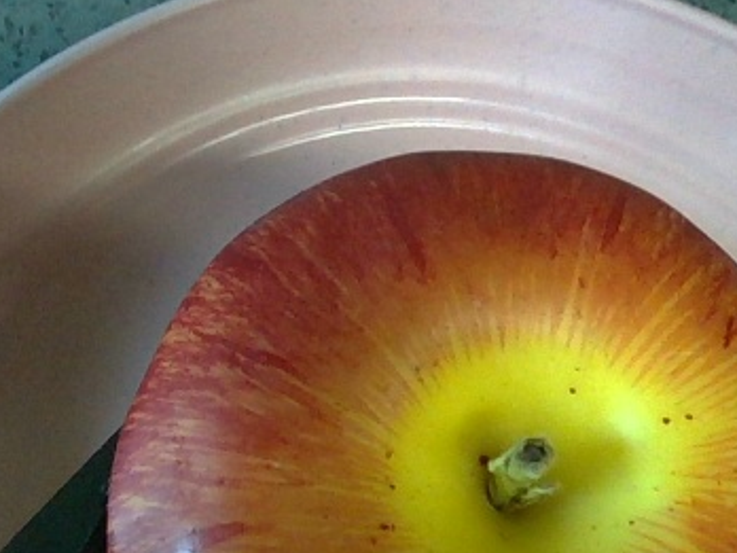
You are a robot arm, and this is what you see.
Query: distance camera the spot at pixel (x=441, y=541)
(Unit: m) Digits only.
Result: 0.068
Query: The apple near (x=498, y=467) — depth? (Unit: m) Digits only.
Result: 0.070
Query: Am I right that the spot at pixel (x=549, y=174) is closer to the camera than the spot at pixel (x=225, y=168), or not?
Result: yep
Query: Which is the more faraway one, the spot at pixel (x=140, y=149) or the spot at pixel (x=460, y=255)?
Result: spot at pixel (x=140, y=149)
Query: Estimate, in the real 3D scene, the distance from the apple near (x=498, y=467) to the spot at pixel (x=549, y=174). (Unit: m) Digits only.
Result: 0.028
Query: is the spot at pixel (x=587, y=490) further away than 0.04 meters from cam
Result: yep
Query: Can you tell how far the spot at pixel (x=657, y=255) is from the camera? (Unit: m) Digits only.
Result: 0.076
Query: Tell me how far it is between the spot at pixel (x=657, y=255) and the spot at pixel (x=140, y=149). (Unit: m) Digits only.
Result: 0.095
